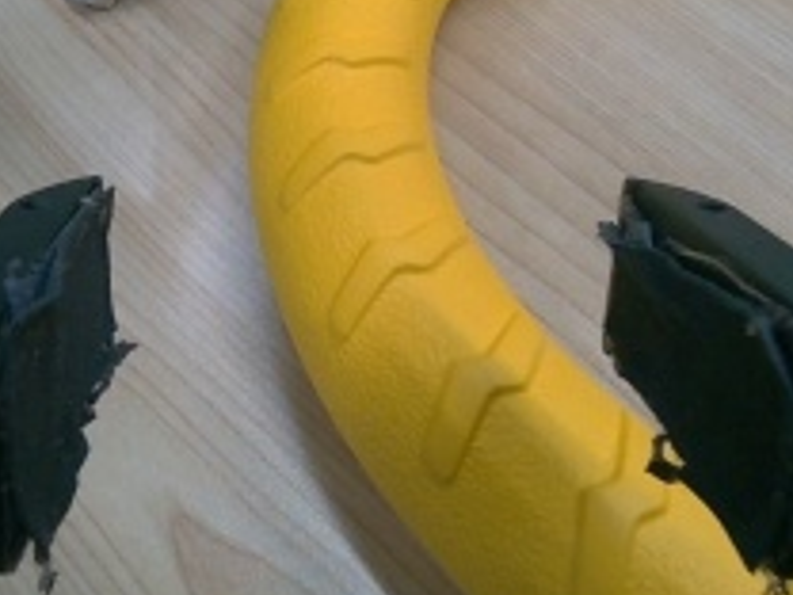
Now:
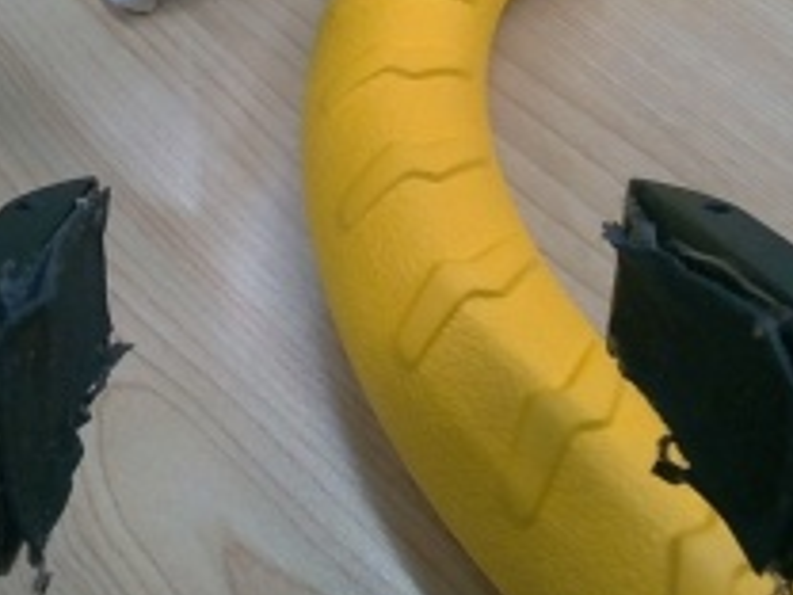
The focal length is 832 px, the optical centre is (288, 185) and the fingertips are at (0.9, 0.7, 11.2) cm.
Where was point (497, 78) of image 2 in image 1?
[441, 69]
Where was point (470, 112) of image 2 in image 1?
[409, 100]
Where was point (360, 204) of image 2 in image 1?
[299, 186]
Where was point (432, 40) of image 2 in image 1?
[374, 31]
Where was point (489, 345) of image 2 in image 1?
[417, 315]
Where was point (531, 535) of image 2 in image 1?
[452, 493]
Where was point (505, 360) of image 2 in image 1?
[431, 329]
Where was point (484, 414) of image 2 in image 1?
[411, 381]
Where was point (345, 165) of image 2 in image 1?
[286, 150]
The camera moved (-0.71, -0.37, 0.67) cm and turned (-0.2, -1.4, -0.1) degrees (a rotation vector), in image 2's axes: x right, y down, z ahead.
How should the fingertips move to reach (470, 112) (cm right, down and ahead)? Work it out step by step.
Match in image 1: (409, 100)
Lens distortion: small
Corrected for the turn = (409, 100) rotated by (0.2, 1.4, 0.1) degrees = (430, 97)
Parallax in x = 430 - 470 = -40 px
Pixels from centre = 430 - 288 = 142 px
Depth = (focal length · move right - pixels from centre · move ahead) / parallax = (832 · (-0.71) - 142 · 0.67) / (-40) = (-590.72 - 95.14) / (-40) = -685.86 / (-40) = 17.1 cm
Right of the camera = (x - centre x) · depth / focal length = (470 - 288) · 17.1 / 832 = 3.7 cm
Down from the camera = (y - centre y) · depth / focal length = (112 - 185) · 17.1 / 832 = -1.5 cm
Offset = (right, down, depth) - fingertips = (3.7, -1.5, 17.1) - (0.9, 0.7, 11.2) = (2.8, -2.2, 5.9) cm
Would closing now pinch that exact spot? no
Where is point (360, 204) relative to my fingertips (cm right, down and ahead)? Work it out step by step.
Match in image 1: (299, 186)
Lens distortion: small
Corrected for the turn = (299, 186) rotated by (0.2, 1.4, 0.1) degrees = (319, 183)
Parallax in x = 319 - 360 = -41 px
Pixels from centre = 319 - 288 = 31 px
Depth = (focal length · move right - pixels from centre · move ahead) / parallax = (832 · (-0.71) - 31 · 0.67) / (-41) = (-590.72 - 20.77) / (-41) = -611.49 / (-41) = 14.9 cm
Right of the camera = (x - centre x) · depth / focal length = (360 - 288) · 14.9 / 832 = 1.3 cm
Down from the camera = (y - centre y) · depth / focal length = (204 - 185) · 14.9 / 832 = 0.3 cm
Offset = (right, down, depth) - fingertips = (1.3, 0.3, 14.9) - (0.9, 0.7, 11.2) = (0.4, -0.4, 3.7) cm
Would closing now pinch that exact spot? no
